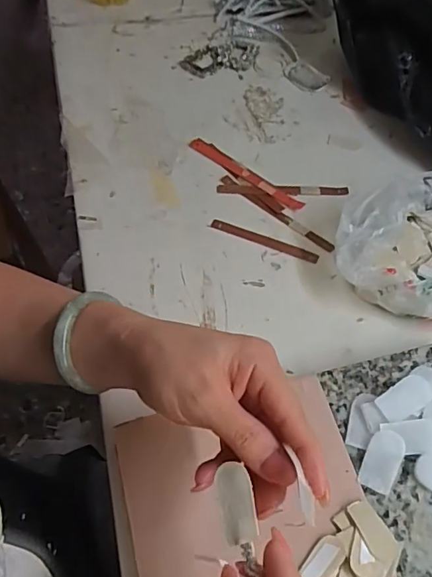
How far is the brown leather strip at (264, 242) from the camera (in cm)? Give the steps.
Endpoints: (210, 222), (318, 260)
Actual span ≈ 10.9 cm
Span in the image = sqrt((318 - 210)^2 + (260 - 222)^2) = 114 px
Focal length ≈ 510 px
Distance = focal length * actual span / span in the image = 510 * 10.9 / 114 = 48.8 cm
